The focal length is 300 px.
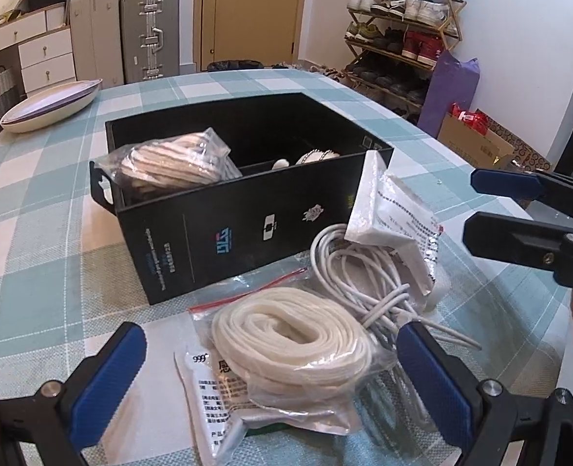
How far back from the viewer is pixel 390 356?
0.128 meters

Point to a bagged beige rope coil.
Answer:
(172, 166)

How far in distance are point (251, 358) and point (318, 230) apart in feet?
0.365

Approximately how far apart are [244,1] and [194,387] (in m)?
2.531

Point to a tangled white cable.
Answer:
(362, 274)

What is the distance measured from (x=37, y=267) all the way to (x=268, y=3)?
2.550m

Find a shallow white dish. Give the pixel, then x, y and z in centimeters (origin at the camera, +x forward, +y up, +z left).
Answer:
(50, 106), at (30.5, 18.8, 34.0)

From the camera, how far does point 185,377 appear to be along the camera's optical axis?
0.133m

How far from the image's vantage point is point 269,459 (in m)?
0.111

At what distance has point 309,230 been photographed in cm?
20.0

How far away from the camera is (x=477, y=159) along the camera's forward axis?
1.029 meters

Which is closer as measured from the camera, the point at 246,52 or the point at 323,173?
the point at 323,173

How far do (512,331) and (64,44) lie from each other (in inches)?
79.88

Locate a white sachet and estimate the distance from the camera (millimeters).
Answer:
[391, 205], 167 millimeters

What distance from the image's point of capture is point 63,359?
125mm

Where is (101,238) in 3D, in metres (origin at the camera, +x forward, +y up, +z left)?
(0.196, -0.004, 0.140)

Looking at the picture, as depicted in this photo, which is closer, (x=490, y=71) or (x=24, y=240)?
(x=24, y=240)

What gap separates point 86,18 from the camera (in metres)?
1.041

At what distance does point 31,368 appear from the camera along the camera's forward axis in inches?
4.49

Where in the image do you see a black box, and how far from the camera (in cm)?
[255, 225], 16.8 cm

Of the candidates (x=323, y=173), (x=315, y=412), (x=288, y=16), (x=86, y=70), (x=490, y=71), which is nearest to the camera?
(x=315, y=412)

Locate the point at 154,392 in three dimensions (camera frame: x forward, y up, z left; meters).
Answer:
(0.127, -0.082, 0.067)

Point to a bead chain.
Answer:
(318, 155)
